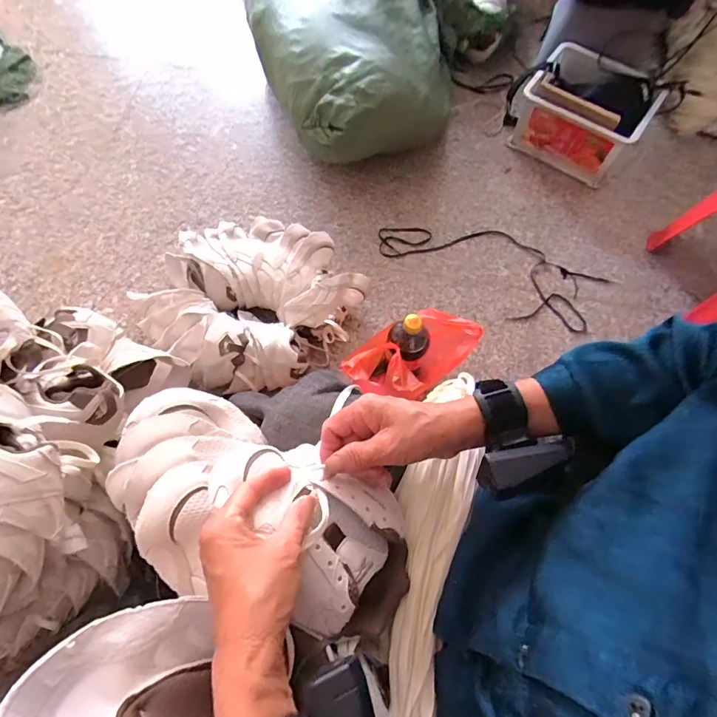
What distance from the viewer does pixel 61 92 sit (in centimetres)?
121.2

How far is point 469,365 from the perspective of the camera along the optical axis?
90.9cm

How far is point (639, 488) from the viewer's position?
249 mm

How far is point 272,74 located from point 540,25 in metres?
0.878

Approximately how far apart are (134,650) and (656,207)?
129.7 cm

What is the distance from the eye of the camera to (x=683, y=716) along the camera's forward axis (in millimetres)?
170

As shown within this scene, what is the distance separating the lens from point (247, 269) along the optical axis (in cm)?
85.0

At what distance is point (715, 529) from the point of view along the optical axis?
210 millimetres

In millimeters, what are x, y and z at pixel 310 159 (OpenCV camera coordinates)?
(-130, -541, 1115)

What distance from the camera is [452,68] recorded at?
3.968ft

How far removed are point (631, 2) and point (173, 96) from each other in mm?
1241

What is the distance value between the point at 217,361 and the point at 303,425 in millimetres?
410

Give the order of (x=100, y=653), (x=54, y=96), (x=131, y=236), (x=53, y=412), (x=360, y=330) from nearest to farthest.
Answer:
(x=100, y=653) → (x=53, y=412) → (x=360, y=330) → (x=131, y=236) → (x=54, y=96)

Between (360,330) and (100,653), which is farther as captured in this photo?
(360,330)

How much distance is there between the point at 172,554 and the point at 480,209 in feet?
3.372

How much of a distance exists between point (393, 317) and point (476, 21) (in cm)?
90.2

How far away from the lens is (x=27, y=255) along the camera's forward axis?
101.4cm

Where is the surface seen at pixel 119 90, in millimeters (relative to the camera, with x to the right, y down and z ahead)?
(-734, -822, 1259)

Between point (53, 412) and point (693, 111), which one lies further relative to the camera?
point (693, 111)

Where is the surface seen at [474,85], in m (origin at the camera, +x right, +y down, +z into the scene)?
(0.344, -0.808, 1.214)

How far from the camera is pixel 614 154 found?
1.009 meters

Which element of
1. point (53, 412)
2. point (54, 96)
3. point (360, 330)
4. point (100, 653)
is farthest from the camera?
point (54, 96)

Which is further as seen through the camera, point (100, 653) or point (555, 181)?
point (555, 181)
